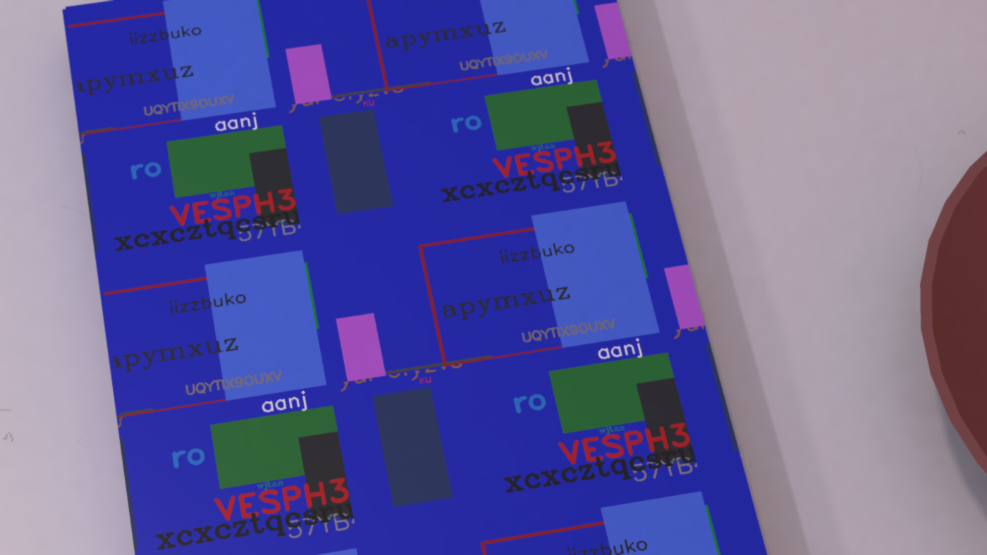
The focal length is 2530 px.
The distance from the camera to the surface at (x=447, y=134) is 68.1 centimetres.
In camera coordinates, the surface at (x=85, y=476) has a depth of 64.5 centimetres.
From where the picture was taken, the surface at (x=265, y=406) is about 63.7 centimetres away.
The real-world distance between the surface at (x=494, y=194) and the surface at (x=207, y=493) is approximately 11.4 centimetres.
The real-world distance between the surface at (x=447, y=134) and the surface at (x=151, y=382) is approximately 10.7 centimetres.
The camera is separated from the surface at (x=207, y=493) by 62.5 centimetres.
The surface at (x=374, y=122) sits 68.2 centimetres from the camera.
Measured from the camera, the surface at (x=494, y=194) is 67.2 centimetres away.
